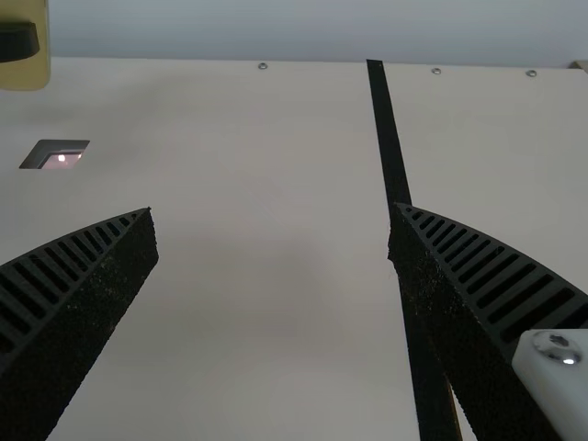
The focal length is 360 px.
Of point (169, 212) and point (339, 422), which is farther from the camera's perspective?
point (169, 212)

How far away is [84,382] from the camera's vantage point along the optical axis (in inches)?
10.39

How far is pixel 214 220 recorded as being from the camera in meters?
0.358

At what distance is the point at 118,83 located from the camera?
51.0cm

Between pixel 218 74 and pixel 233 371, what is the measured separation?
41.9 cm

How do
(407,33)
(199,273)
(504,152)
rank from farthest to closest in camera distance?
(407,33) → (504,152) → (199,273)

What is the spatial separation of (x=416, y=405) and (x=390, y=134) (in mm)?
304

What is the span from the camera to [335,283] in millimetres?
316

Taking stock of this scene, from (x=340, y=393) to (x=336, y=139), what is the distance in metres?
0.285

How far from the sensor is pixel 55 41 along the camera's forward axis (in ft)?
1.885

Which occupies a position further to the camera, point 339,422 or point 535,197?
point 535,197

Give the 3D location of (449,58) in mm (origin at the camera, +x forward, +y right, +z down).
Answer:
(579, 251, -262)

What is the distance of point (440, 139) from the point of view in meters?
0.439

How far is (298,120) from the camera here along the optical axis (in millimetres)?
459

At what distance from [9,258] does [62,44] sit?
1.386 feet

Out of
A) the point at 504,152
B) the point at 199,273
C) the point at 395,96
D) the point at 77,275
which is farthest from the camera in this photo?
the point at 395,96

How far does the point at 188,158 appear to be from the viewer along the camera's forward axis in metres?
0.413

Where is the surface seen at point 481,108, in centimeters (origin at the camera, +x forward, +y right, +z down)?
(47.8, 25.0, -14.8)

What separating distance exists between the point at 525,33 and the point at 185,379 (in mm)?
659

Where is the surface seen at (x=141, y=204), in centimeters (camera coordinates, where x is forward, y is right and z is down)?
(37.0, -15.8, -1.6)

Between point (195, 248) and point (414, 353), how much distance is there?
21.0 centimetres

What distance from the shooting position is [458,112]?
47.2 cm

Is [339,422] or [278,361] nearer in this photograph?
[339,422]
